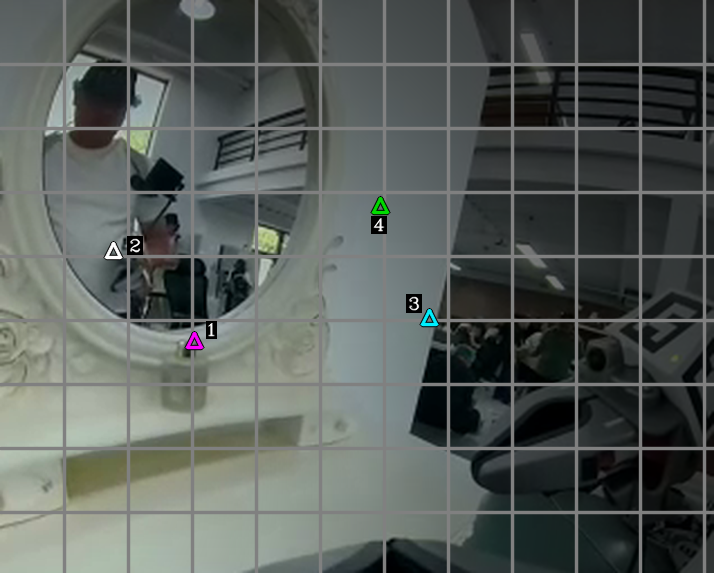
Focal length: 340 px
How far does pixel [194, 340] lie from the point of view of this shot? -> The camera is 53.4 cm from pixel [194, 340].
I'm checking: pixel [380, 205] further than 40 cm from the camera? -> yes
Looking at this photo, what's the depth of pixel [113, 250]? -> It's roughly 45.7 cm from the lens.
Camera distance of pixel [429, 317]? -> Pixel [429, 317] sits about 124.5 cm away.
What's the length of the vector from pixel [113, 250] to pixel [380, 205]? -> Roughly 61.5 cm in a straight line.
